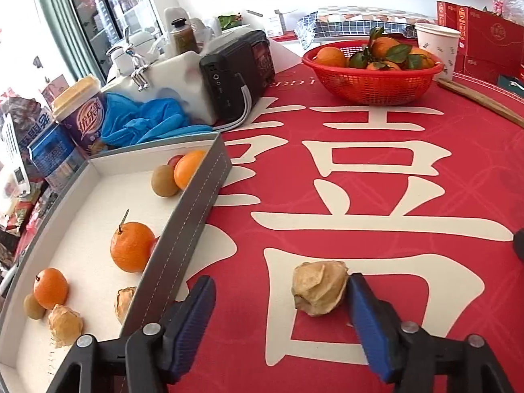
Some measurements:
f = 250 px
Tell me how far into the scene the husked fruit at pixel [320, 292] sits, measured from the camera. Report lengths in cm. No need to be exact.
Roughly 10 centimeters from the viewpoint.
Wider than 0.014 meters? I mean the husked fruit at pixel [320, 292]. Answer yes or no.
Yes.
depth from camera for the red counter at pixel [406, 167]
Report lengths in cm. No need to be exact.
Close to 17 centimeters.
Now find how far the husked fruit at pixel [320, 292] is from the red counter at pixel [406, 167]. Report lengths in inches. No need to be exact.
5 inches
